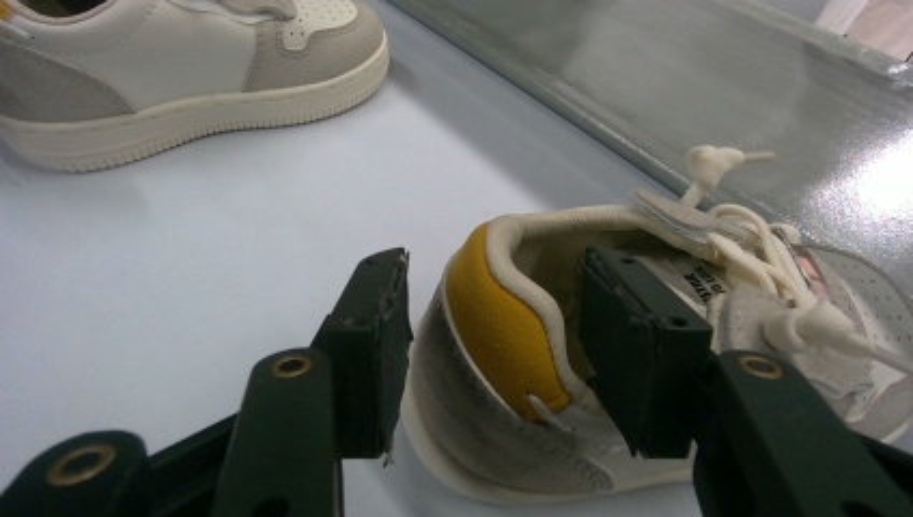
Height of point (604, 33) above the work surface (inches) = 0
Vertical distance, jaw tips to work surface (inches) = 2
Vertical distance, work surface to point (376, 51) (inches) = 1
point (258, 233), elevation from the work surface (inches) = 0
